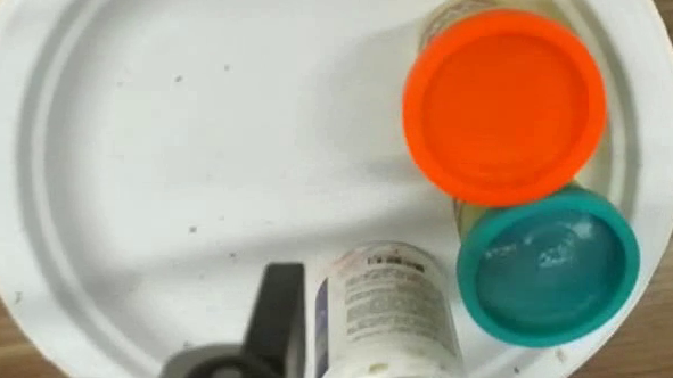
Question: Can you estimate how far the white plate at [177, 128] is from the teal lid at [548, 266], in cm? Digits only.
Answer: 12.0

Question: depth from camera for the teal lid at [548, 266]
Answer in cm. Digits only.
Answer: 23.7

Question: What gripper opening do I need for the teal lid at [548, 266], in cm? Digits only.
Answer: 5.0

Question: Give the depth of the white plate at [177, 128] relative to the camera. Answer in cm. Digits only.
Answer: 26.0

